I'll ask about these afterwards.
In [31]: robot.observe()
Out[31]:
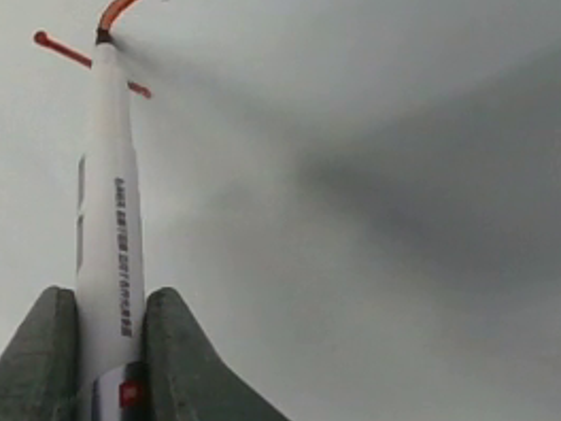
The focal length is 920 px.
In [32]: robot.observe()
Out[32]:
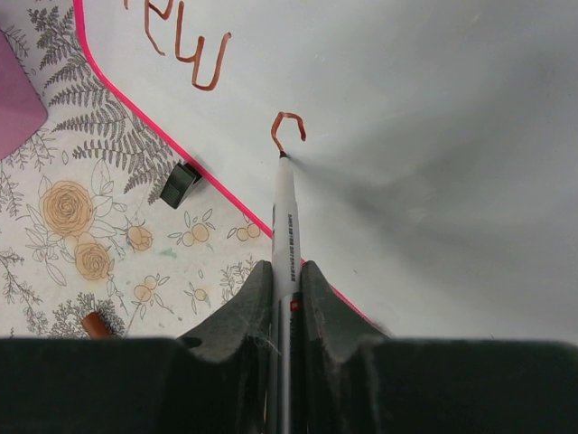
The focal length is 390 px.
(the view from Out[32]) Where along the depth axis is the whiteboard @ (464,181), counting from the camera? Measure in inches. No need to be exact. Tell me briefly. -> 6 in.
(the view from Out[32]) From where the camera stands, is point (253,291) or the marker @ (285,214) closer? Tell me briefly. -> That would be point (253,291).
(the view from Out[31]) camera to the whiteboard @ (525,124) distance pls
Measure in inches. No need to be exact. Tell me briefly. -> About 6 in from the camera.
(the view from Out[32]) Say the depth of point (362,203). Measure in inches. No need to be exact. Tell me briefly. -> I'd say 7 in.
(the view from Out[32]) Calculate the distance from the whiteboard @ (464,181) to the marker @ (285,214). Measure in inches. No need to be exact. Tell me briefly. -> They're about 3 in apart.
